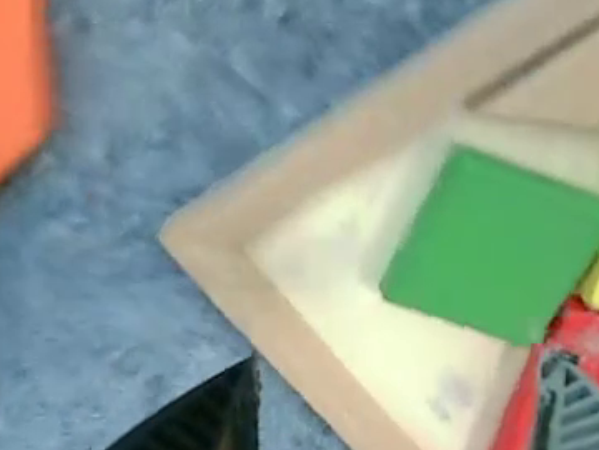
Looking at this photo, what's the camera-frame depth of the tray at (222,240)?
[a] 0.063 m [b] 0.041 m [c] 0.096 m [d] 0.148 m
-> d
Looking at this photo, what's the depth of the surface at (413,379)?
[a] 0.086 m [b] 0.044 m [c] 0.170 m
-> c
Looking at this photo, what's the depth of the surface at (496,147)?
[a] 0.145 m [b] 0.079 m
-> a
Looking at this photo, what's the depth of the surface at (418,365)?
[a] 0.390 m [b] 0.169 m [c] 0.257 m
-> b
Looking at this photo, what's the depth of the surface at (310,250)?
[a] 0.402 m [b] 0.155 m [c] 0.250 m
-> b
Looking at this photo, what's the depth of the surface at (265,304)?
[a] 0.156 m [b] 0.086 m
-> a
